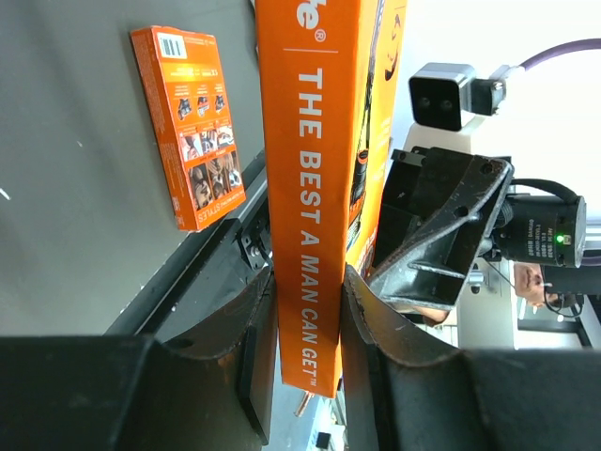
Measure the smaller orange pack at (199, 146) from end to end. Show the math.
Real span ≈ 17.6 cm
Edges: (170, 27), (218, 219)
Span in pixels = √((218 − 170)² + (219 − 27)²) = 198 px
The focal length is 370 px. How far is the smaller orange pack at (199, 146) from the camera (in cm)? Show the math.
Depth = focal length × real span ÷ span in pixels = 370 × 17.6 ÷ 198 = 32.9 cm
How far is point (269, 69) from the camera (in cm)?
8.9
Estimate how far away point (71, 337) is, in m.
0.035
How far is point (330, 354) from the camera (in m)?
0.140
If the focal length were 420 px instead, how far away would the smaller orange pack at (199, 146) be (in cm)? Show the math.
Depth = focal length × real span ÷ span in pixels = 420 × 17.6 ÷ 198 = 37.3 cm
